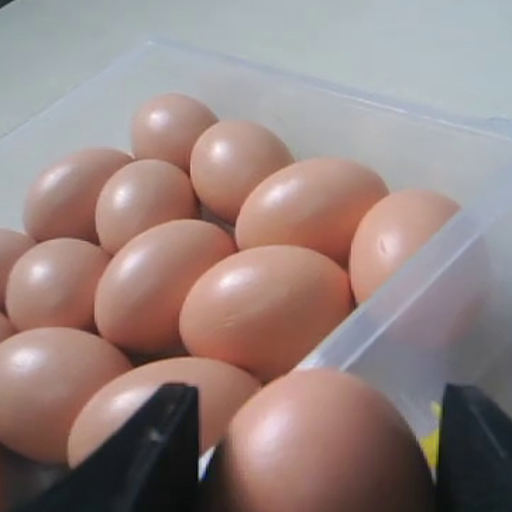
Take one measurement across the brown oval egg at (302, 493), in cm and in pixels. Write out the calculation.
Actual size ≈ 3.6 cm
Edge pixels: (198, 493), (433, 493)
Size in pixels = 433 - 198 = 235 px
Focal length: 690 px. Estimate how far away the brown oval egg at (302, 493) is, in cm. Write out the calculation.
Distance = focal length × actual size / size in pixels = 690 × 3.6 / 235 = 10.6 cm
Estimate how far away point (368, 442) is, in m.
0.10
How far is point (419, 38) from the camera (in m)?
0.40
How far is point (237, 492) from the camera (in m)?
0.10
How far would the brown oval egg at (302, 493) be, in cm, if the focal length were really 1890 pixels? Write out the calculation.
Distance = focal length × actual size / size in pixels = 1890 × 3.6 / 235 = 29.0 cm
